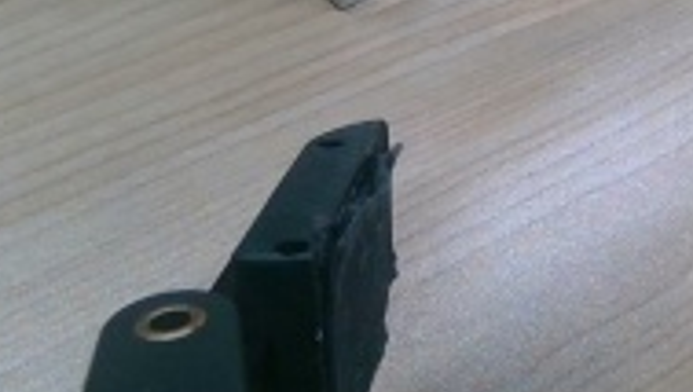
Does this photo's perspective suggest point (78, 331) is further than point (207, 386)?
Yes

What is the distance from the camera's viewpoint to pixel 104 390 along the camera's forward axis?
63 mm

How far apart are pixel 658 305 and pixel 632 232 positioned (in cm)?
1.4

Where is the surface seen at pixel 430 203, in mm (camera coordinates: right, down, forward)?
(15, 1, 140)

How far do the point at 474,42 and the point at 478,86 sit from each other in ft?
0.041

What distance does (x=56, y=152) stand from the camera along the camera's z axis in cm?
15.1

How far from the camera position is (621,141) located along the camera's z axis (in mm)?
145

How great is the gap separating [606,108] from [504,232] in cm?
3.6

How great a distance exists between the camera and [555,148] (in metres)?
0.145

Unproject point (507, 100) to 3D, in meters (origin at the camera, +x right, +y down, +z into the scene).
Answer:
(0.032, -0.019, 0.152)

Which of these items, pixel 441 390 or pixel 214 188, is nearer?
pixel 441 390

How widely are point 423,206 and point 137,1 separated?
7.8 cm

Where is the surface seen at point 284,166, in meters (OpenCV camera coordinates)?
(-0.010, -0.005, 0.146)

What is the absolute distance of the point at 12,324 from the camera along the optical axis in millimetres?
132

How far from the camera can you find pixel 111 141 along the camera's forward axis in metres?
0.151

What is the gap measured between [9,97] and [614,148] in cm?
11.3

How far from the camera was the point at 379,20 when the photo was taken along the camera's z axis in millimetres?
167

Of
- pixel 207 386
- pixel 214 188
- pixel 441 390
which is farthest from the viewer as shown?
pixel 214 188

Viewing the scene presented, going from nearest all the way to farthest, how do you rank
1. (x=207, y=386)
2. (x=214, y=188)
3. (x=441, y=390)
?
(x=207, y=386) < (x=441, y=390) < (x=214, y=188)

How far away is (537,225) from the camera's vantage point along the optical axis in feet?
0.445

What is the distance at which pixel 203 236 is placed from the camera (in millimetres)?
139

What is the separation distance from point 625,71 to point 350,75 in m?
0.056
